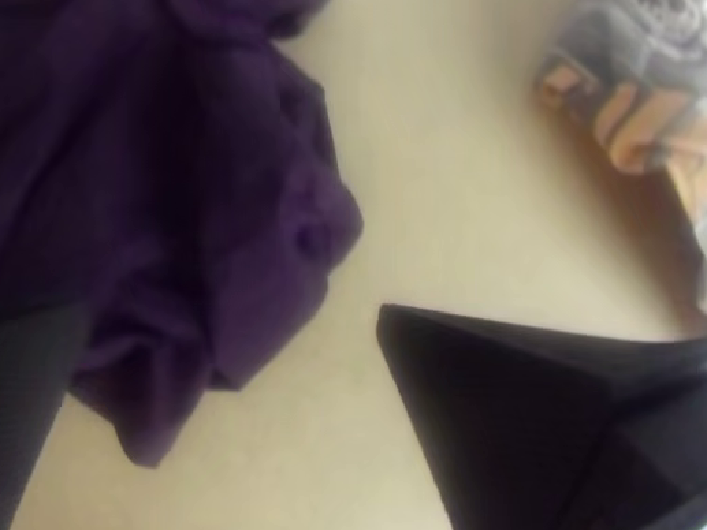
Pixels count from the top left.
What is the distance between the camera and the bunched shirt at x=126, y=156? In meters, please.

0.202

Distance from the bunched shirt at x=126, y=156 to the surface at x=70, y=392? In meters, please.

0.121

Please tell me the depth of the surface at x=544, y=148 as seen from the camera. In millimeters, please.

257

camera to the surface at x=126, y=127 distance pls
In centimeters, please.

20.6

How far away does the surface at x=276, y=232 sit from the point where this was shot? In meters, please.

0.169

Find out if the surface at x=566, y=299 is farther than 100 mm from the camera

yep

